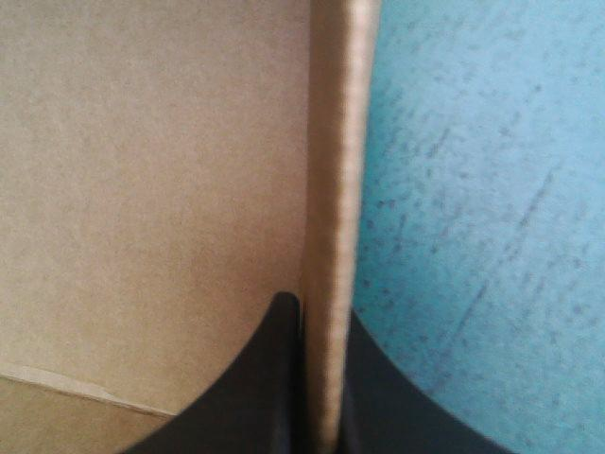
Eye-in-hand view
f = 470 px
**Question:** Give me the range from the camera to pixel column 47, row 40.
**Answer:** around 16.3cm

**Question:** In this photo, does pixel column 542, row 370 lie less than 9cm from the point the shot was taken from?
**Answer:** no

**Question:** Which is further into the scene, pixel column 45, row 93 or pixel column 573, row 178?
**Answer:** pixel column 573, row 178

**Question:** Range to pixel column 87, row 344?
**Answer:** around 18.3cm

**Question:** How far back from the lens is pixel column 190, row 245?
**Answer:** around 17.4cm

